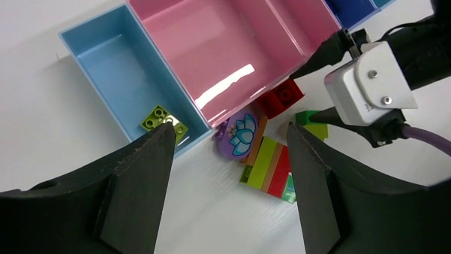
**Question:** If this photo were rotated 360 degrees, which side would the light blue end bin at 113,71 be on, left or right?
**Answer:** Left.

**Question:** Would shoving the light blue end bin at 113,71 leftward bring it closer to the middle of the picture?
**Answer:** No.

